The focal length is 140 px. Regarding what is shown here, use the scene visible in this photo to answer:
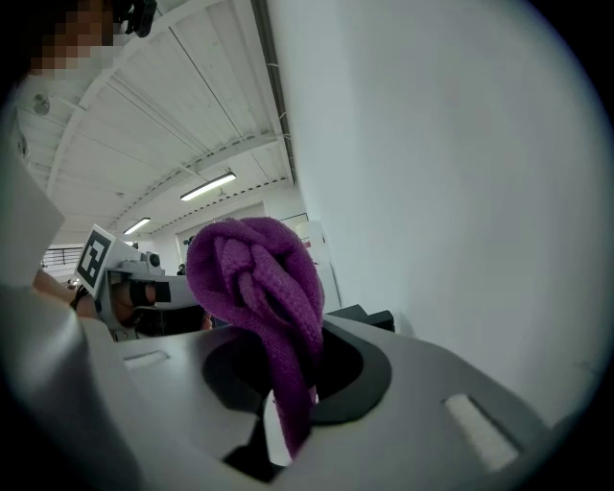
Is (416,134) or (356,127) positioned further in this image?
(356,127)

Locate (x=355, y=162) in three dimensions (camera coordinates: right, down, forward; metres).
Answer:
(0.136, -0.231, 0.370)

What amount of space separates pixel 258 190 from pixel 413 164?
4591 millimetres

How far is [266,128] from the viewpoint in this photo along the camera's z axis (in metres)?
1.863

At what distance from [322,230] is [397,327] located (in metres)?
1.204

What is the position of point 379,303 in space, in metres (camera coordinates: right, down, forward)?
(0.258, 0.215, 0.468)

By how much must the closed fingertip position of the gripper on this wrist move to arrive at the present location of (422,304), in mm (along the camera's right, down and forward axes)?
(237, 69, 126)

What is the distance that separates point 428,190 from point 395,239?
0.144m

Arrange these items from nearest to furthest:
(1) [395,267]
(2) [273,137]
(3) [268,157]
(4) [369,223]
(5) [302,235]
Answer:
(1) [395,267]
(4) [369,223]
(5) [302,235]
(2) [273,137]
(3) [268,157]

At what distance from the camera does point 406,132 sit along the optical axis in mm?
162

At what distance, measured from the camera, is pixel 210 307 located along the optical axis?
0.071 metres

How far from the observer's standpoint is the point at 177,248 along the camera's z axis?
4.412 meters

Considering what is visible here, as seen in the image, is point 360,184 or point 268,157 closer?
point 360,184

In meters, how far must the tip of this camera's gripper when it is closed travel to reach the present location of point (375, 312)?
0.549

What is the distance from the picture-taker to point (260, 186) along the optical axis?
4.155 metres

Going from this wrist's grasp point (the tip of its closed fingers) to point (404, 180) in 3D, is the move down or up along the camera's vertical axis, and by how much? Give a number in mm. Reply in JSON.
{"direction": "up", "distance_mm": 162}

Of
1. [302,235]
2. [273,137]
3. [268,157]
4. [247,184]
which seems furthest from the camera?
[247,184]

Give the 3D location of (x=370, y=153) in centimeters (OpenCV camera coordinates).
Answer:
(14.2, -20.1, 28.0)

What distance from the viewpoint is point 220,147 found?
1901 mm

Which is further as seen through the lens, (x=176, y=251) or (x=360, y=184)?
(x=176, y=251)

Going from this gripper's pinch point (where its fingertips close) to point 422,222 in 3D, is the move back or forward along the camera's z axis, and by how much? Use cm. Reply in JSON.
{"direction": "forward", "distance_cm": 9.3}

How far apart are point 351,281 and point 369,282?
1.008 feet

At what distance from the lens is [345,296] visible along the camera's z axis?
1126 mm

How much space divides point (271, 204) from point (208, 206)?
2.259 m

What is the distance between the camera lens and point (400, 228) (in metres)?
0.266

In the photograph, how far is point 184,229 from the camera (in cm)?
433.6

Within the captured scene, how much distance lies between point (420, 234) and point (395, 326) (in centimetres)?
31.4
